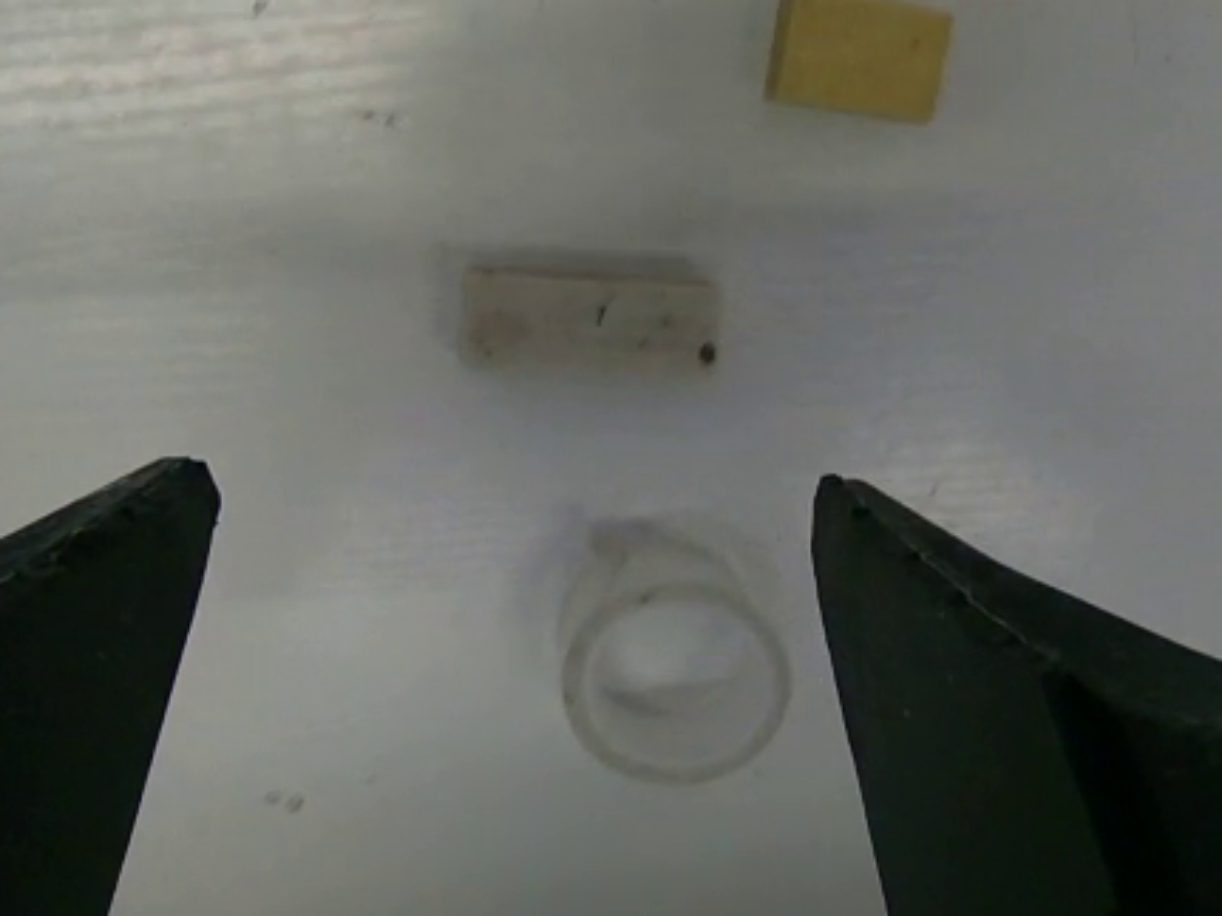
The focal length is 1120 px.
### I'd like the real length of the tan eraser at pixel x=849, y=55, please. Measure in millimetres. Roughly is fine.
34 mm

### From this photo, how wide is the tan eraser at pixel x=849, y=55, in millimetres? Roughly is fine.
21 mm

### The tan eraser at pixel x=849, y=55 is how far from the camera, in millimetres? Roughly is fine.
218 mm

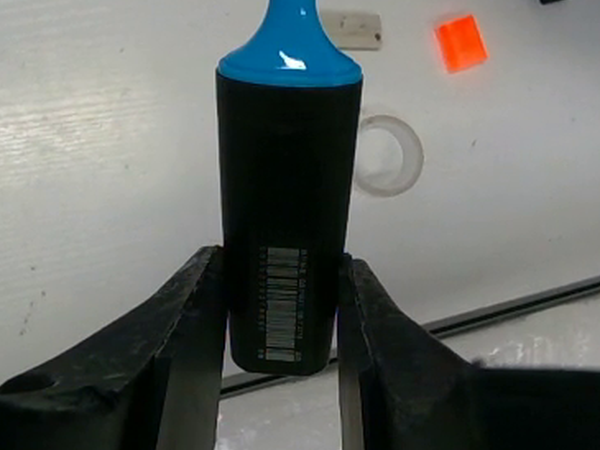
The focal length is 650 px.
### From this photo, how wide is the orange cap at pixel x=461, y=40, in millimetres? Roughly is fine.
28 mm

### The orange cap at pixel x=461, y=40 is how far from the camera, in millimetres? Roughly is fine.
414 mm

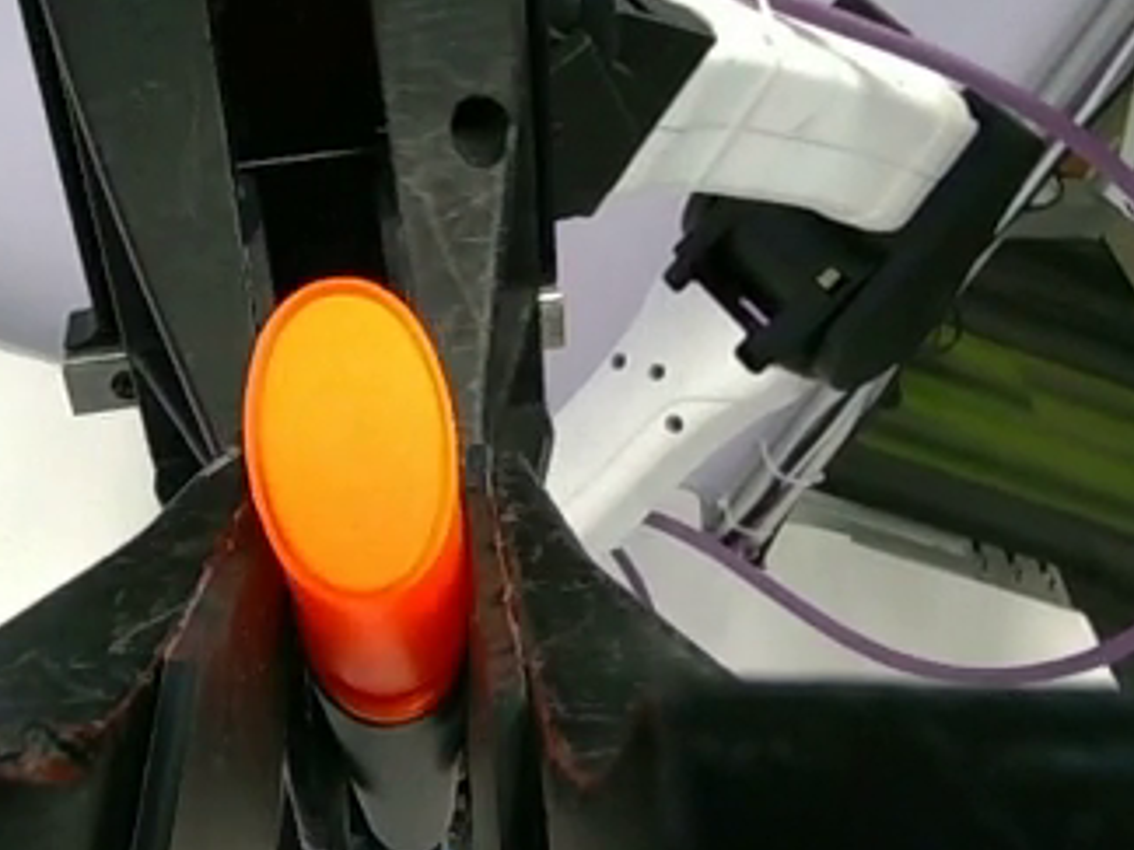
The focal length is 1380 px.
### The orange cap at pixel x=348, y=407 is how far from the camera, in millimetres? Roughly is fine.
115 mm

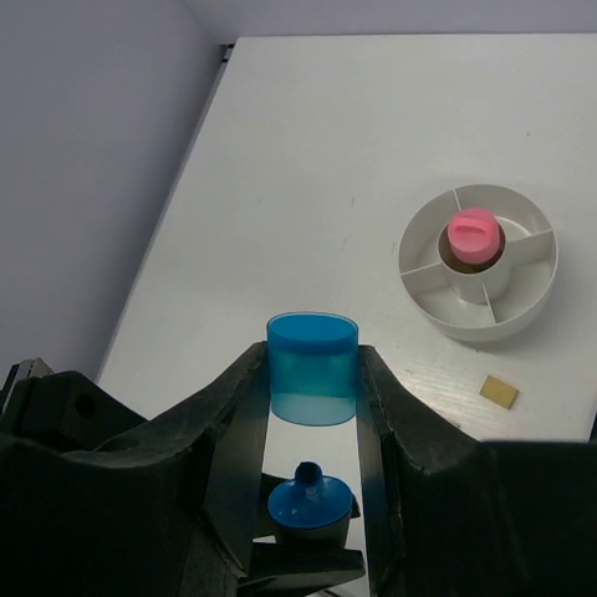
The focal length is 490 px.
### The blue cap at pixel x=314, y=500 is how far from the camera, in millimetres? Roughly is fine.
156 mm

